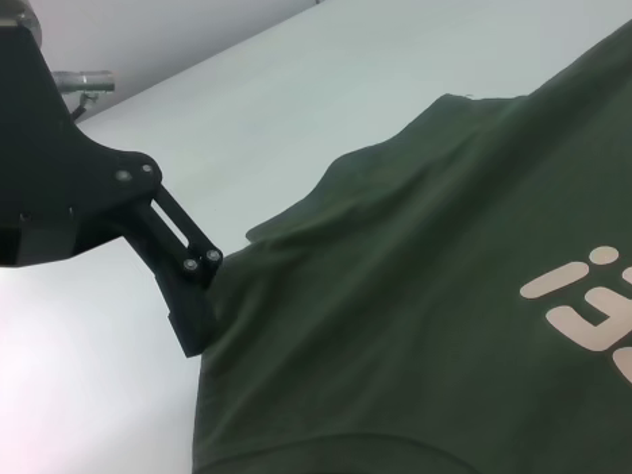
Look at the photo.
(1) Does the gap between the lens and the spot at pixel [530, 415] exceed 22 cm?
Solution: yes
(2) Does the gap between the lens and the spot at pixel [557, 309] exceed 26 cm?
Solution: yes
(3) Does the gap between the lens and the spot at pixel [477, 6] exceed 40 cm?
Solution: yes
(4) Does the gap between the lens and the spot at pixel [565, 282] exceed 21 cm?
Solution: yes
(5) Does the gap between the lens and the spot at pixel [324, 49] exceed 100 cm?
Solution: no
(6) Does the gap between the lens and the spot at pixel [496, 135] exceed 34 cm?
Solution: yes
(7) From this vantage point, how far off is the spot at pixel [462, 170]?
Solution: around 49.1 cm
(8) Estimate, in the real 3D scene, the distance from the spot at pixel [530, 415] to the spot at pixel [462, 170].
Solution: around 18.6 cm
